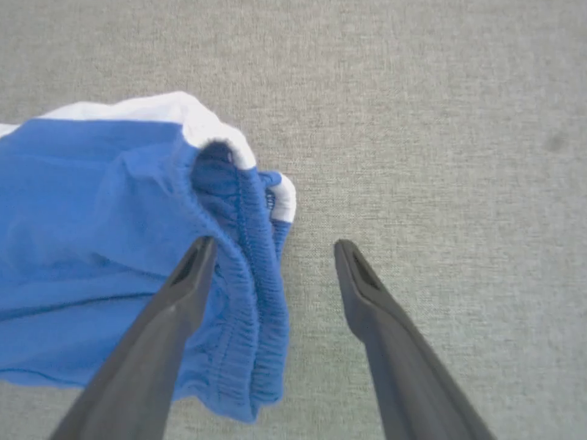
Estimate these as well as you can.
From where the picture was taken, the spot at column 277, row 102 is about 151 mm away.
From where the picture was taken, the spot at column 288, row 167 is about 146 mm away.
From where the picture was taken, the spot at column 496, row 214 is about 144 mm away.
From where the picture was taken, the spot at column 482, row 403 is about 136 mm away.
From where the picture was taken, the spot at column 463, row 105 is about 151 mm away.
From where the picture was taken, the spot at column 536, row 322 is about 139 mm away.
